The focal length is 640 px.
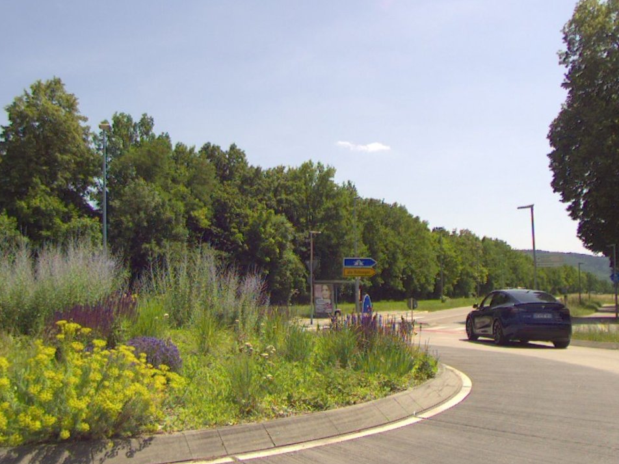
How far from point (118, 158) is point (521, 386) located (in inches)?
1781

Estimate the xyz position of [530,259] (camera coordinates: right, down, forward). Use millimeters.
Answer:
(8926, 1120, 27047)

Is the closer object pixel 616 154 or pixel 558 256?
pixel 558 256

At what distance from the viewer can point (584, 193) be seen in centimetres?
4508

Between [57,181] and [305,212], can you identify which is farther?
[305,212]

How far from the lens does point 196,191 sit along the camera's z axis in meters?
55.3

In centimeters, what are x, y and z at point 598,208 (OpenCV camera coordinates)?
(1896, -140, 4446)

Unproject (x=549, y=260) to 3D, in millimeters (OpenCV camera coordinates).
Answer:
(9716, 1151, 27186)

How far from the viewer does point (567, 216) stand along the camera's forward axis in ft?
156

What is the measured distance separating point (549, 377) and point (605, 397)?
1589 millimetres

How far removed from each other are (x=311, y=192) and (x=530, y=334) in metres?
53.8

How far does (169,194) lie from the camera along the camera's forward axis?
53.6 meters

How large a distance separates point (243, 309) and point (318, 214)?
194ft

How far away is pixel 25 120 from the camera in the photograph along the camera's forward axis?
4965cm

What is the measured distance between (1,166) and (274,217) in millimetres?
23458

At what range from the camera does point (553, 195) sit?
49.0 metres

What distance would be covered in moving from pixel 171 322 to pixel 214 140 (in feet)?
180

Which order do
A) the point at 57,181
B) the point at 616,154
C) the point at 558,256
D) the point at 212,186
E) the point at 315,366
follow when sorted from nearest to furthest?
the point at 315,366 → the point at 558,256 → the point at 616,154 → the point at 57,181 → the point at 212,186

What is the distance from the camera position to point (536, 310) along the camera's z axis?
17.2 metres

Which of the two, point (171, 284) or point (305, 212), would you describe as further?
point (305, 212)

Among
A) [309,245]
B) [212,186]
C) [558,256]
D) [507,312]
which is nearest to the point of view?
[507,312]

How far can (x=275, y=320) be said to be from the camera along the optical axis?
10.9 metres

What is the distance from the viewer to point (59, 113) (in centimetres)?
4846
